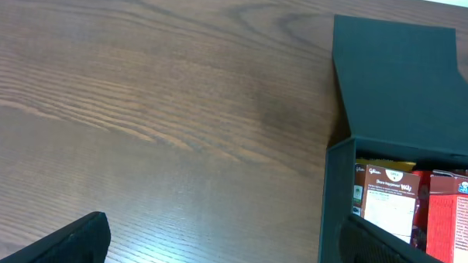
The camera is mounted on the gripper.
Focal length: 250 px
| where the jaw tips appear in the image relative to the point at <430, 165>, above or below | below |
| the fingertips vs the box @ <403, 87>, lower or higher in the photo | lower |
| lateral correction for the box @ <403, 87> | right: 26.3 centimeters |
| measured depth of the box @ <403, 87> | 36.2 centimeters |
